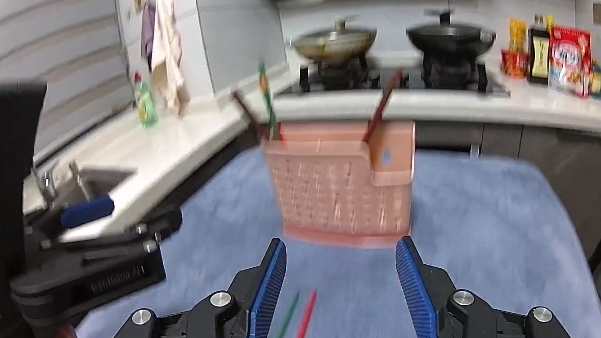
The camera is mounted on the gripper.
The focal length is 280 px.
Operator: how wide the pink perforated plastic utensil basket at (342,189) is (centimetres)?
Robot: 17.5 centimetres
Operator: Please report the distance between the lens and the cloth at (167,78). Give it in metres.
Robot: 0.781 metres
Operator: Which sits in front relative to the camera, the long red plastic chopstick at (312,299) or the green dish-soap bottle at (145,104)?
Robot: the long red plastic chopstick
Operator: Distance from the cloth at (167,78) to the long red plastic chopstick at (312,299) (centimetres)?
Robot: 88.0 centimetres
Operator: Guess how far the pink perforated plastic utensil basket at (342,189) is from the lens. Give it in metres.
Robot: 0.335 metres
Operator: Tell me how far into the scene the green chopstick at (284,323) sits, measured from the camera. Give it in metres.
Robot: 0.276 metres
